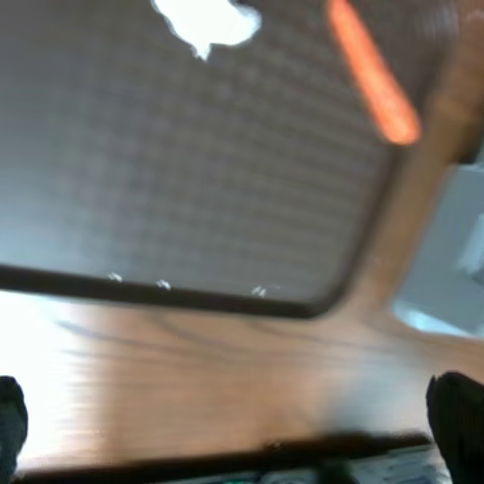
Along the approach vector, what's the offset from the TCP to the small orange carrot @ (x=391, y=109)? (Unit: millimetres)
294 millimetres
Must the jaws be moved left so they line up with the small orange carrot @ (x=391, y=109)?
no
